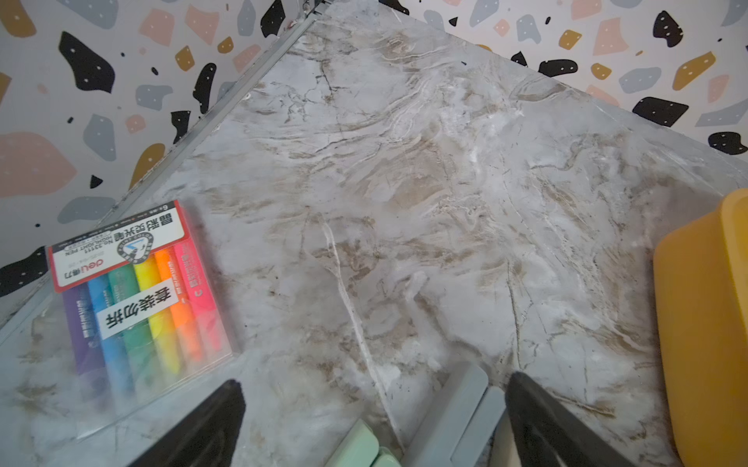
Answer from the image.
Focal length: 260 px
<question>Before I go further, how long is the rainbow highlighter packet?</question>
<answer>Approx. 132 millimeters</answer>
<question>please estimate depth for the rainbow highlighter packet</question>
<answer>Approx. 187 millimeters</answer>
